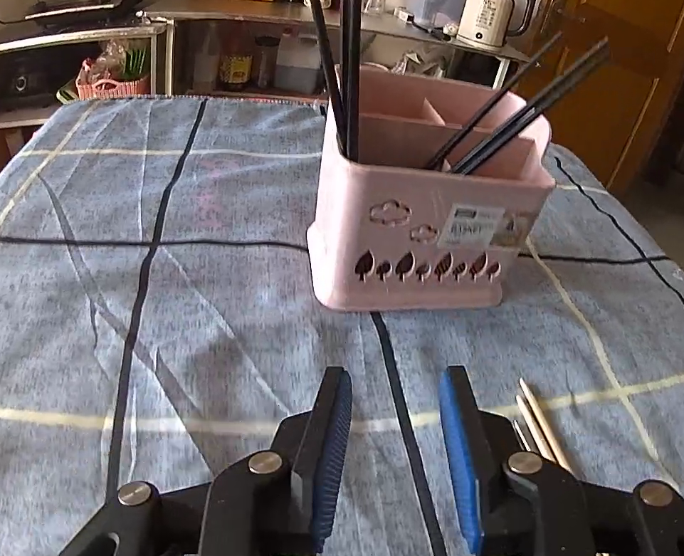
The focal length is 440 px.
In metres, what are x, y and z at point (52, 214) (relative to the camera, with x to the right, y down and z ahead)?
(-0.258, -0.052, 0.322)

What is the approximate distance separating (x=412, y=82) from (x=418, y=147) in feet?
0.192

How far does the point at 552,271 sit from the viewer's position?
0.366 meters

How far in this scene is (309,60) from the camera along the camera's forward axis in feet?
4.599

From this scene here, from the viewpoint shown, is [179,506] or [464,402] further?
[464,402]

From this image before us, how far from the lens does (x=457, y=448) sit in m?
0.085

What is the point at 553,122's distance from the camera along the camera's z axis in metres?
1.431

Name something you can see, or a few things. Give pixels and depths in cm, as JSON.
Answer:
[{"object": "blue checked cloth", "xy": [84, 265], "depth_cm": 28.7}]

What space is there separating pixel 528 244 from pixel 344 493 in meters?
0.296

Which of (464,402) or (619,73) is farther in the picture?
(619,73)

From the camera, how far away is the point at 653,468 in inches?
8.61

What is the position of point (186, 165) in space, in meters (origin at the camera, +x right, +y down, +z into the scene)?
(-0.158, -0.110, 0.409)

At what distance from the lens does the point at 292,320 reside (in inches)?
11.12

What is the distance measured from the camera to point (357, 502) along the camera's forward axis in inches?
7.89

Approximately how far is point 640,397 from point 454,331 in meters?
0.157

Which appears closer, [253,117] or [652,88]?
[253,117]

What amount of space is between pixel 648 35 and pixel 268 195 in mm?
1681

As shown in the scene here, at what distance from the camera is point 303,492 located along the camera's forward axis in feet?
0.252
